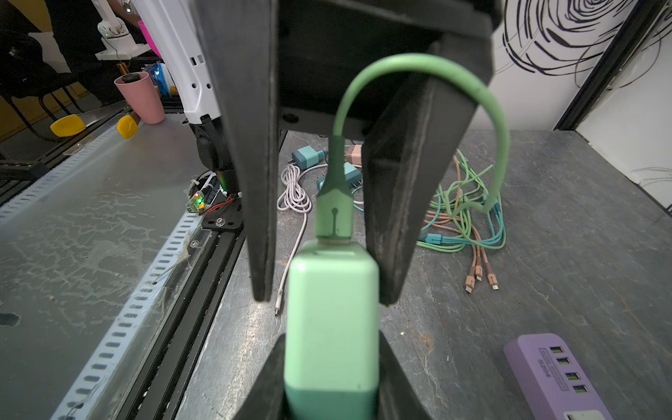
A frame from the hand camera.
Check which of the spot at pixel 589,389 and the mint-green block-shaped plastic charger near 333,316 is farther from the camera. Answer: The spot at pixel 589,389
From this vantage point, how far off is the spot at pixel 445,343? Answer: About 0.280 meters
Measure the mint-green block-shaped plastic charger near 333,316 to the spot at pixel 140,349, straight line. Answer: About 0.348 meters
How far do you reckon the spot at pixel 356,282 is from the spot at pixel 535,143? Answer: About 0.688 meters
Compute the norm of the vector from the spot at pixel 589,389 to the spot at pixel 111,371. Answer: About 0.504 meters
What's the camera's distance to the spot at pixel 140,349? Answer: About 0.286 meters
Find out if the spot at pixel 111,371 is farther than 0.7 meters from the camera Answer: No
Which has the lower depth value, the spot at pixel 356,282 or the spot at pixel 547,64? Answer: The spot at pixel 356,282
